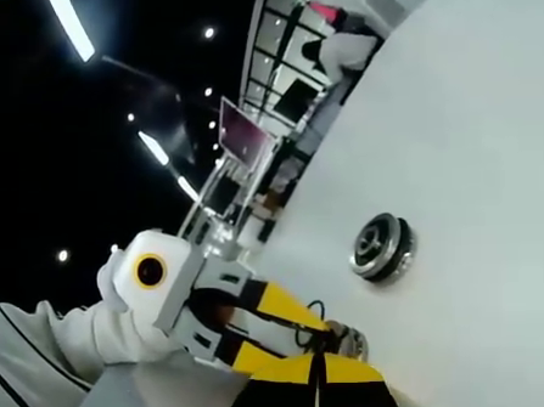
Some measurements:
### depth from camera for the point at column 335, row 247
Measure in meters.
0.24 m.

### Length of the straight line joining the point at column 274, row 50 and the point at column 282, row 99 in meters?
1.80 m.

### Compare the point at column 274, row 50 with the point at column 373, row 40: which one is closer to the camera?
The point at column 373, row 40.

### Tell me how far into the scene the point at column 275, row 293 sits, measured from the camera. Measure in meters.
0.15 m.

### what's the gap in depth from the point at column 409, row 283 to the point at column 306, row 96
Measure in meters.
2.70 m.

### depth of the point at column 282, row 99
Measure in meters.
2.80 m.

